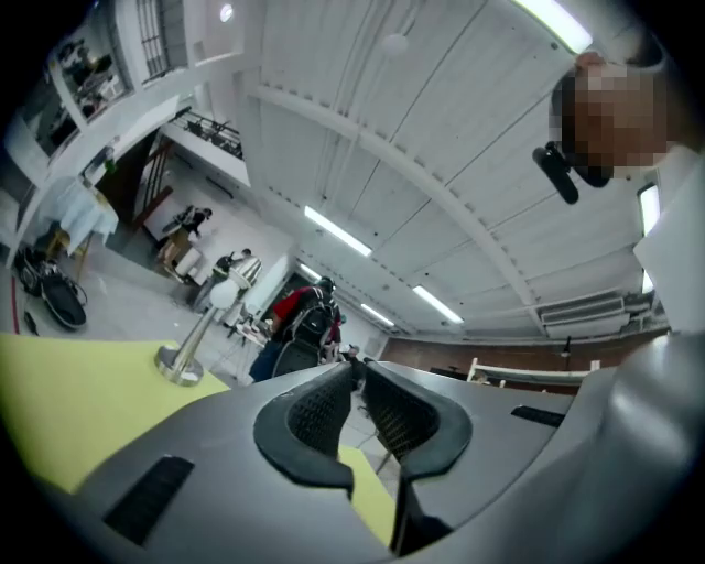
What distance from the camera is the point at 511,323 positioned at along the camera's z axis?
2527 millimetres

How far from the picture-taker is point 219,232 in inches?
132.86

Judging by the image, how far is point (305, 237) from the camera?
397.0 centimetres

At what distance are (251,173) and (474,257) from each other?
390.6 centimetres

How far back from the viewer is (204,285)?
2.631 meters

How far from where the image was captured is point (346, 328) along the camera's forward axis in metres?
5.771

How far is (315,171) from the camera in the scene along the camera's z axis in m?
2.158

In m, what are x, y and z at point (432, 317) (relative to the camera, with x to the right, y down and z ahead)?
(1.957, 0.950, 4.119)

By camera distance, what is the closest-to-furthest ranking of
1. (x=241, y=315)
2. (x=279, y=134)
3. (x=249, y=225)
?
(x=279, y=134) < (x=241, y=315) < (x=249, y=225)

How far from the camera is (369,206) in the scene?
2.273 meters

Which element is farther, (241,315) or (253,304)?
(253,304)

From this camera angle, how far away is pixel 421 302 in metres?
3.745

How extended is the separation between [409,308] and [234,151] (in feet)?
21.039

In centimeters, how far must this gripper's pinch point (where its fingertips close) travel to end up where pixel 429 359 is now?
519.3

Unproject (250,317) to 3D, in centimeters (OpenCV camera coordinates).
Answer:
(-230.4, 78.2, 320.8)

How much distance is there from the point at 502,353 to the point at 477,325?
2.733 ft

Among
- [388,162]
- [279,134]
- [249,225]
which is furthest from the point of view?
[249,225]

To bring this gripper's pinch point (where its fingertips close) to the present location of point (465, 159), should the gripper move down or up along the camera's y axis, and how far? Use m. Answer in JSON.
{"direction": "up", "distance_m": 1.180}

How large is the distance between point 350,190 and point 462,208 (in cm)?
146.0

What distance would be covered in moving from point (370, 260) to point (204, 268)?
384.4 cm

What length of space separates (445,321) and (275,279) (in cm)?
478.9

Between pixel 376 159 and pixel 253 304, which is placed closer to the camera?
pixel 376 159

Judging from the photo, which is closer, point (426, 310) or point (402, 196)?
point (402, 196)

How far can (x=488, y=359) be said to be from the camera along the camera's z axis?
2.933 metres

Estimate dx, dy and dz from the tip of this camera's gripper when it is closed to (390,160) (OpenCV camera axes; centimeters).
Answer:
(30.8, -122.2, 127.6)

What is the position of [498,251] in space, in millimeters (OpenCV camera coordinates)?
(1652, -352, 1609)

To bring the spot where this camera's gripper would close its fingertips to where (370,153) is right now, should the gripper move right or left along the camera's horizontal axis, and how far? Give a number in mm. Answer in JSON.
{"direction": "right", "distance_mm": 138}
